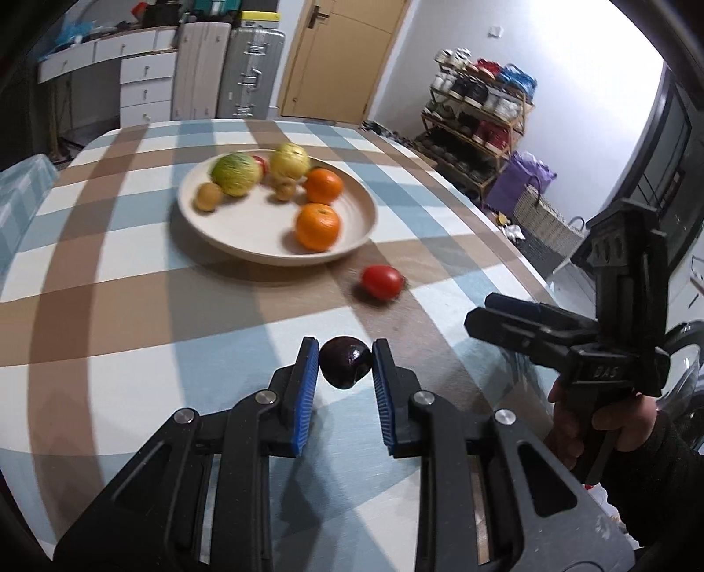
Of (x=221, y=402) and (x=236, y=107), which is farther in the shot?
(x=236, y=107)

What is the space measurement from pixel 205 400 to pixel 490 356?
22.8 cm

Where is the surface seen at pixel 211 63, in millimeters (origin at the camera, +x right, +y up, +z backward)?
(-774, 1237, -1068)

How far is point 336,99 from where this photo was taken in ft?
7.071

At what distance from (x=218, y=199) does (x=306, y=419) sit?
216 mm

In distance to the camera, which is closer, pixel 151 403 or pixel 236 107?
pixel 151 403

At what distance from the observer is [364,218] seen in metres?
0.279

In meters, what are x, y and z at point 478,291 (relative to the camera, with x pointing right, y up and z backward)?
(0.149, -0.018, -0.276)

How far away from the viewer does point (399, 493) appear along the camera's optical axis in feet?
0.388

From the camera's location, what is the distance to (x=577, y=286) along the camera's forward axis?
1575 millimetres

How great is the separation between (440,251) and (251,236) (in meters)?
0.211

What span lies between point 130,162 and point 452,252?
45.1 centimetres

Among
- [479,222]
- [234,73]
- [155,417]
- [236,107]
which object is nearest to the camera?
[155,417]

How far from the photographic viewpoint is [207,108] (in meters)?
1.283

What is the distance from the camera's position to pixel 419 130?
202.7cm

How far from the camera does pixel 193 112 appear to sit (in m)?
1.259

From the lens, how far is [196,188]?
0.234 meters

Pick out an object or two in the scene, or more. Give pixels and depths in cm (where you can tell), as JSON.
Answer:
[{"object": "small dark purple round fruit", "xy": [343, 362], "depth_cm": 11.7}, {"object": "dark sleeve", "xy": [650, 480]}]
